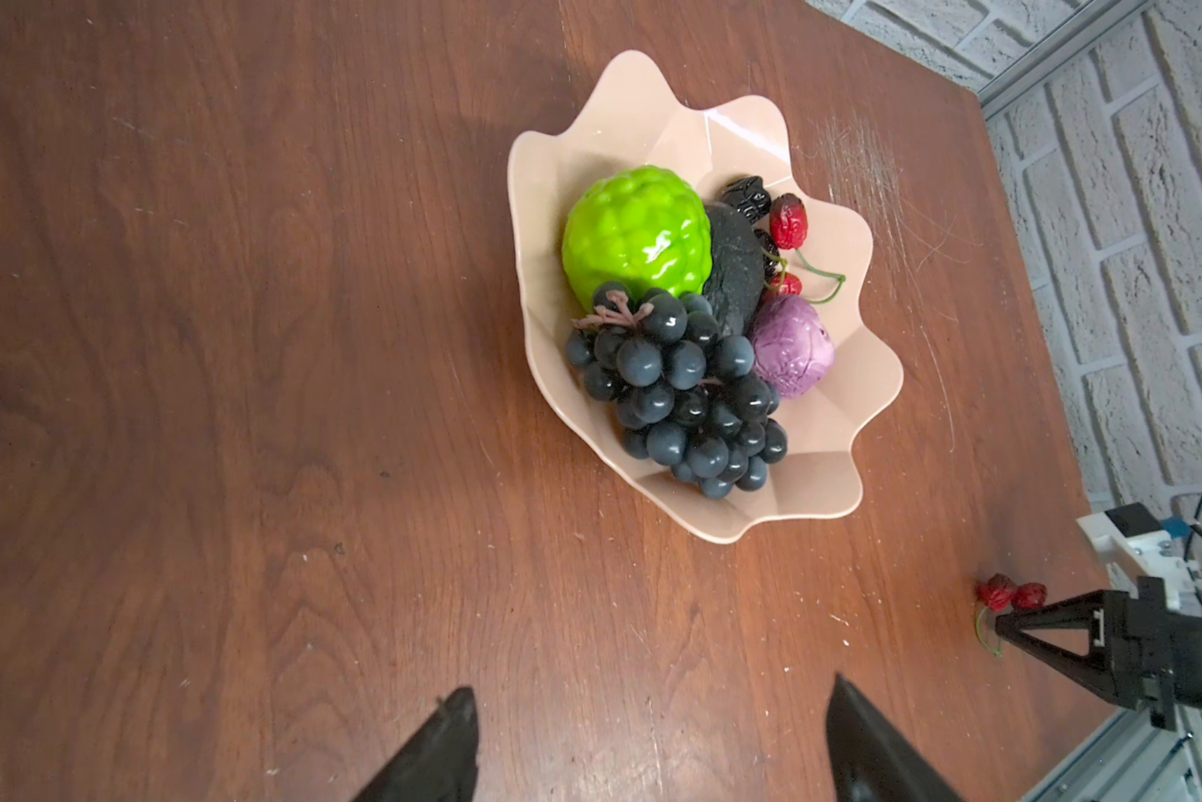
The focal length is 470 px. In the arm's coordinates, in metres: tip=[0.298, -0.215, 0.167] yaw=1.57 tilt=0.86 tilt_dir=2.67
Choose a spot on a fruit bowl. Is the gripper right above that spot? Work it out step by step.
Fruit bowl: pixel (632, 127)
Spot straight below the gripper: (501, 630)
Error right in the picture ~ 0.038 m
Error up in the picture ~ 0.246 m
Picture right, in the arm's axes = (cos(yaw), sin(yaw)) = (cos(1.57), sin(1.57)) = (0.001, 1.000)
Picture up, in the arm's axes = (-sin(yaw), cos(yaw)) = (-1.000, 0.001)
Move = error right * picture right + error up * picture up = 0.038 * (0.001, 1.000) + 0.246 * (-1.000, 0.001) = (-0.246, 0.038) m
Target = tip + move = (0.298, -0.215) + (-0.246, 0.038) = (0.052, -0.177) m
Length of the move = sqrt((-0.246)**2 + 0.038**2) = 0.249 m
Lined up (within 0.02 m)? 0.249 >= 0.02, so no
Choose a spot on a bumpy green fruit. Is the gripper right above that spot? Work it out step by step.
Bumpy green fruit: pixel (636, 225)
Spot straight below the gripper: (501, 630)
Error right in the picture ~ 0.028 m
Error up in the picture ~ 0.164 m
Picture right, in the arm's axes = (cos(yaw), sin(yaw)) = (cos(1.57), sin(1.57)) = (0.001, 1.000)
Picture up, in the arm's axes = (-sin(yaw), cos(yaw)) = (-1.000, 0.001)
Move = error right * picture right + error up * picture up = 0.028 * (0.001, 1.000) + 0.164 * (-1.000, 0.001) = (-0.164, 0.028) m
Target = tip + move = (0.298, -0.215) + (-0.164, 0.028) = (0.134, -0.187) m
Length of the move = sqrt((-0.164)**2 + 0.028**2) = 0.166 m
Lined up (within 0.02 m)? 0.166 >= 0.02, so no
